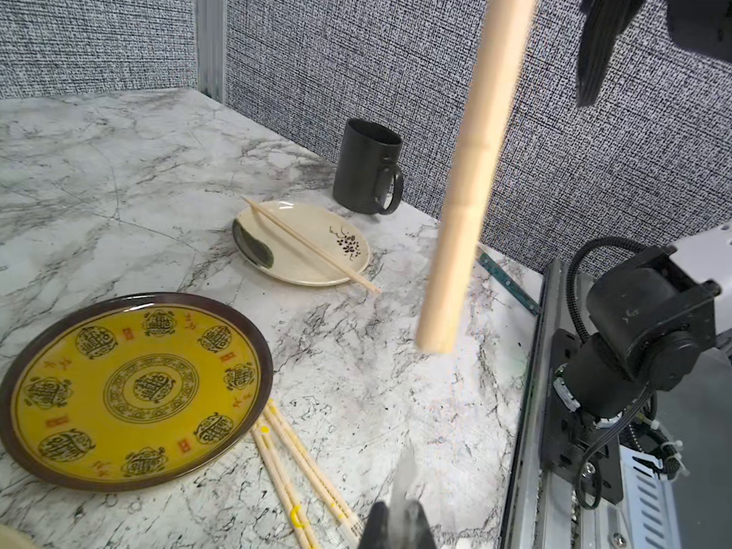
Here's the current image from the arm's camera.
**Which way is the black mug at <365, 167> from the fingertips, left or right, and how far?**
3.0 centimeters to the left

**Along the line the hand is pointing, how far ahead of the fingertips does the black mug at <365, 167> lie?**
approximately 44.7 centimeters

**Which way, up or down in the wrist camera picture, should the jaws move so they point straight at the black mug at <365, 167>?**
up

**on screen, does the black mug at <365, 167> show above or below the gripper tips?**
above

